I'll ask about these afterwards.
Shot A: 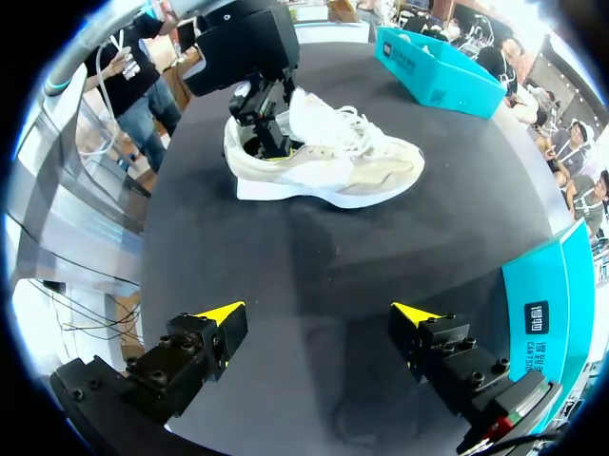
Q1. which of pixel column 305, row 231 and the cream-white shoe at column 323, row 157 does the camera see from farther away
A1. Probably pixel column 305, row 231.

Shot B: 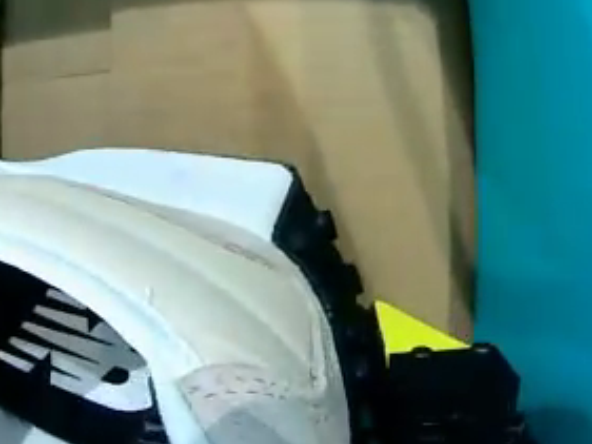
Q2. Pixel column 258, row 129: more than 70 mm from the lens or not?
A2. Yes.

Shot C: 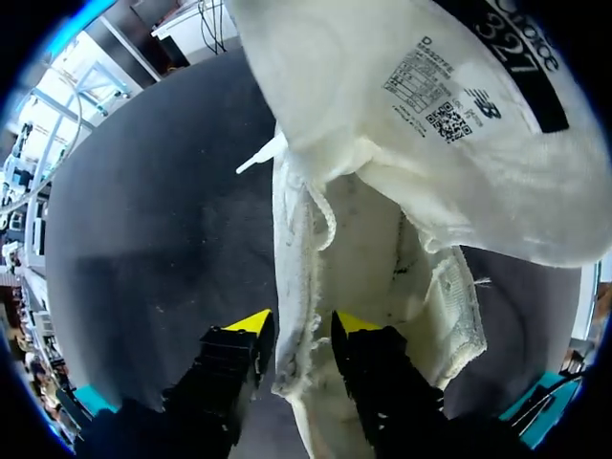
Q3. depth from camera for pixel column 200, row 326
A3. Estimated at 157 mm.

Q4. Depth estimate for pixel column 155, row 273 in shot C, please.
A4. The camera is 166 mm from pixel column 155, row 273 in shot C.

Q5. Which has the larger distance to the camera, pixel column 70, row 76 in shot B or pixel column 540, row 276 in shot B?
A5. Pixel column 70, row 76 in shot B is more distant.

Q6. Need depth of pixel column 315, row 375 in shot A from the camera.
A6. 208 mm, roughly.

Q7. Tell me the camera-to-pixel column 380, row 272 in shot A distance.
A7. It's about 251 mm away.

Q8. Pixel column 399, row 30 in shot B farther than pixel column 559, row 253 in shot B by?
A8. It's 50 mm farther away.

